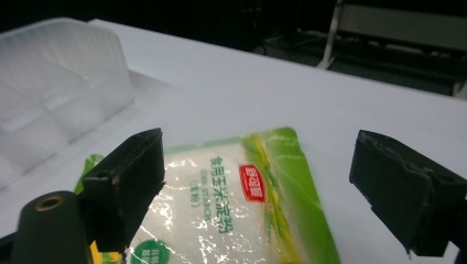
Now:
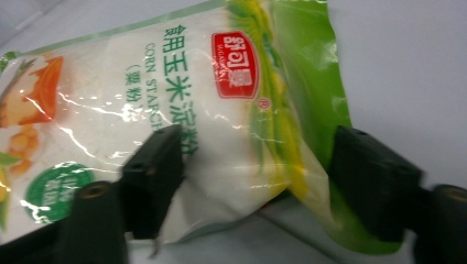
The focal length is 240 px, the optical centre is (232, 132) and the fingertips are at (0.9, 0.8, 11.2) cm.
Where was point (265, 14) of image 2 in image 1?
[265, 151]
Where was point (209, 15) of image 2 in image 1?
[234, 151]
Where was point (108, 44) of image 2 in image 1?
[175, 165]
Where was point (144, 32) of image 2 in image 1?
[196, 158]
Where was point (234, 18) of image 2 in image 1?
[248, 153]
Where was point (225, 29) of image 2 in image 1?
[244, 161]
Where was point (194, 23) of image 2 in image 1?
[226, 156]
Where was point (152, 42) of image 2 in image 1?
[204, 168]
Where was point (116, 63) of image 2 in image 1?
[182, 178]
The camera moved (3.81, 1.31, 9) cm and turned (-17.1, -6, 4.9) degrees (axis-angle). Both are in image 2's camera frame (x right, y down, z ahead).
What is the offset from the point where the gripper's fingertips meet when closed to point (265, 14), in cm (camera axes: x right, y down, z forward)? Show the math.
Same point in image 1: (265, 151)
Lens distortion: small
Corrected for the turn = (265, 151) rotated by (17.1, 6, -4.9) degrees = (291, 74)
Shift in y = 74 - 14 = 60 px
Pixels from centre = 74 - 132 = -58 px
Depth = (focal length × move down - pixels from centre × move ahead) / shift = (240 × 1.31 - (-58) × 9) / 60 = (314.4 - (-522)) / 60 = 836.4 / 60 = 13.9 cm
Right of the camera = (x - centre x) × depth / focal length = (265 - 232) × 13.9 / 240 = 1.9 cm
Down from the camera = (y - centre y) × depth / focal length = (14 - 132) × 13.9 / 240 = -6.8 cm
Offset = (right, down, depth) - fingertips = (1.9, -6.8, 13.9) - (0.9, 0.8, 11.2) = (1.0, -7.6, 2.7) cm
If I closed now, would that point be between the fingertips? no
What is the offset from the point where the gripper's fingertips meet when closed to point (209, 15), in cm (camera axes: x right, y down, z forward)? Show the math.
Same point in image 1: (234, 151)
Lens distortion: small
Corrected for the turn = (234, 151) rotated by (17.1, 6, -4.9) degrees = (258, 77)
Shift in y = 77 - 15 = 62 px
Pixels from centre = 77 - 132 = -55 px
Depth = (focal length × move down - pixels from centre × move ahead) / shift = (240 × 1.31 - (-55) × 9) / 62 = (314.4 - (-495)) / 62 = 809.4 / 62 = 13.1 cm
Right of the camera = (x - centre x) × depth / focal length = (209 - 232) × 13.1 / 240 = -1.3 cm
Down from the camera = (y - centre y) × depth / focal length = (15 - 132) × 13.1 / 240 = -6.4 cm
Offset = (right, down, depth) - fingertips = (-1.3, -6.4, 13.1) - (0.9, 0.8, 11.2) = (-2.2, -7.2, 1.9) cm
If I closed now, would that point be between the fingertips? no
